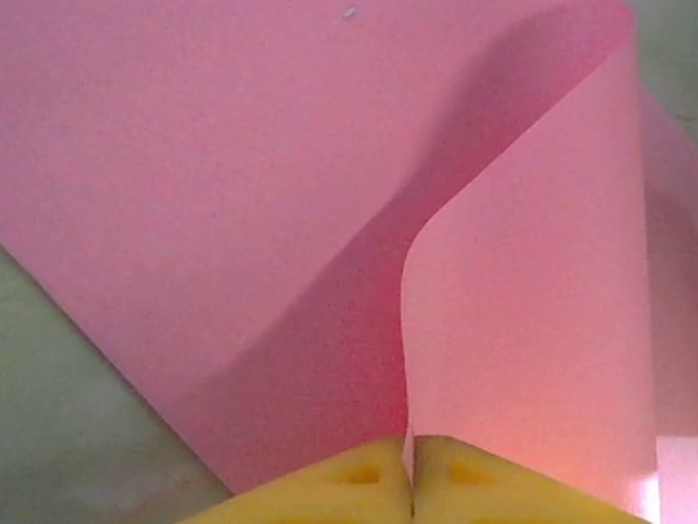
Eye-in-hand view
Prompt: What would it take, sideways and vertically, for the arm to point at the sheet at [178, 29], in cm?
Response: left 3.3, then up 4.3

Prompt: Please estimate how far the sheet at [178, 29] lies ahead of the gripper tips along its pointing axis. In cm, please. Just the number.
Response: 3.2

